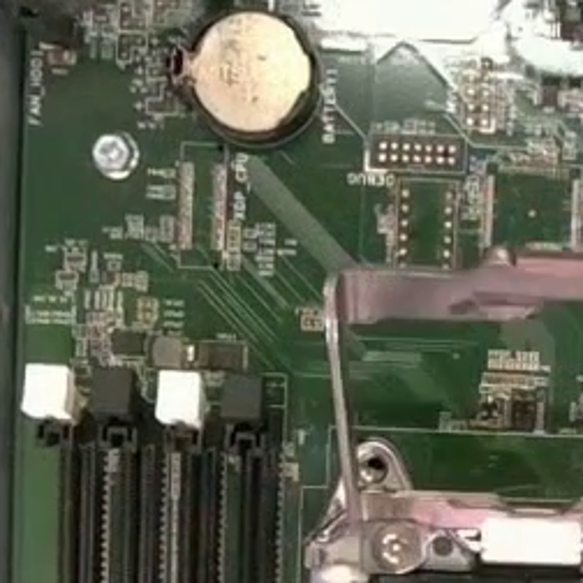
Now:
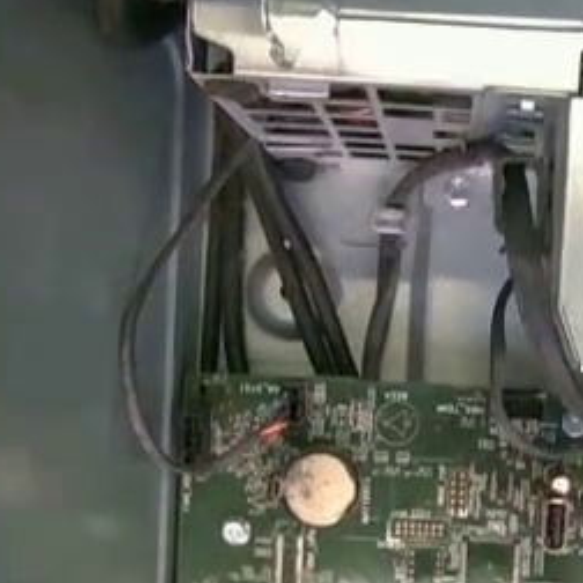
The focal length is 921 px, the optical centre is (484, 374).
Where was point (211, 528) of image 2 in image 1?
[76, 149]
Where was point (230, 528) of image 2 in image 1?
[105, 146]
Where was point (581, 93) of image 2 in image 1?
out of view
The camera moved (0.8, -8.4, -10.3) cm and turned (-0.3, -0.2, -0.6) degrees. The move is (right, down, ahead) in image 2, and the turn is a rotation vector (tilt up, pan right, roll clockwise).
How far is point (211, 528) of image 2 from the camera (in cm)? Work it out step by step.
In image 1: (76, 149)
Lens distortion: small
Corrected for the turn = (76, 149) rotated by (0.3, 0.2, 0.6) degrees = (82, 140)
Shift in y = 140 - 528 = -388 px
Pixels from centre = 140 - 374 = -234 px
Depth = (focal length · move down - pixels from centre · move ahead) / shift = (921 · (-8.4) - (-234) · (-10.3)) / (-388) = (-7736.4 - 2410.2) / (-388) = -10146.6 / (-388) = 26.2 cm
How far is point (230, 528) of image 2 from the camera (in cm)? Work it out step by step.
In image 1: (105, 146)
Lens distortion: small
Corrected for the turn = (105, 146) rotated by (0.3, 0.2, 0.6) degrees = (111, 137)
Shift in y = 137 - 528 = -391 px
Pixels from centre = 137 - 374 = -237 px
Depth = (focal length · move down - pixels from centre · move ahead) / shift = (921 · (-8.4) - (-237) · (-10.3)) / (-391) = (-7736.4 - 2441.1) / (-391) = -10177.5 / (-391) = 26.0 cm
